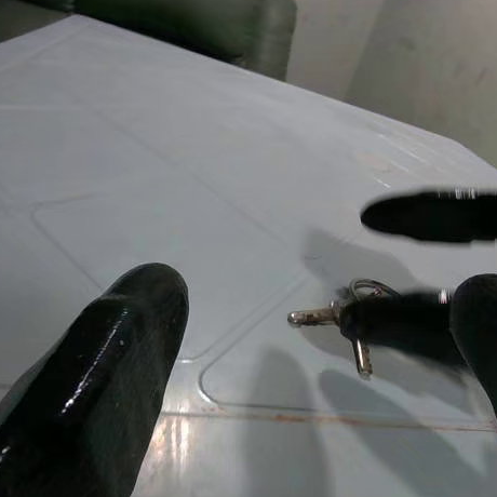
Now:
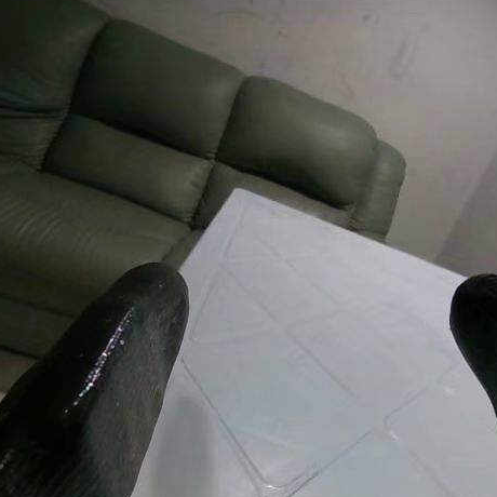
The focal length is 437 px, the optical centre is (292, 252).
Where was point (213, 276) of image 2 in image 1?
[10, 65]
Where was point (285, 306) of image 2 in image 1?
[104, 95]
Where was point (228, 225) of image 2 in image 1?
[53, 38]
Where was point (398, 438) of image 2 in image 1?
[203, 180]
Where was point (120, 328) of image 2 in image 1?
on the gripper
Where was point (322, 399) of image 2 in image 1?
[119, 152]
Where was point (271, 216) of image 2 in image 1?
[117, 39]
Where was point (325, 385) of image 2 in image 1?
[129, 144]
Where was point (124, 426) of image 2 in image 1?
on the gripper
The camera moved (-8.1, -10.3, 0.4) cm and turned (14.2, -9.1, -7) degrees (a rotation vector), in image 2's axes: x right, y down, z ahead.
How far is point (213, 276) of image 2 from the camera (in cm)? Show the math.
In image 1: (10, 65)
Lens distortion: small
Without the rotation = (10, 65) rotated by (-14.2, 9.1, 7) degrees = (130, 168)
Shift in y = 168 - 276 = -108 px
Pixels from centre = 168 - 252 = -84 px
Depth = (focal length * move down - pixels from centre * move ahead) / shift = (437 * (-10.3) - (-84) * 0.4) / (-108) = (-4501.1 - (-33.6)) / (-108) = -4467.5 / (-108) = 41.4 cm
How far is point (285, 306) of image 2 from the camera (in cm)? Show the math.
In image 1: (104, 95)
Lens distortion: small
Without the rotation = (104, 95) rotated by (-14.2, 9.1, 7) degrees = (202, 199)
Shift in y = 199 - 306 = -107 px
Pixels from centre = 199 - 252 = -53 px
Depth = (focal length * move down - pixels from centre * move ahead) / shift = (437 * (-10.3) - (-53) * 0.4) / (-107) = (-4501.1 - (-21.2)) / (-107) = -4479.9 / (-107) = 41.9 cm
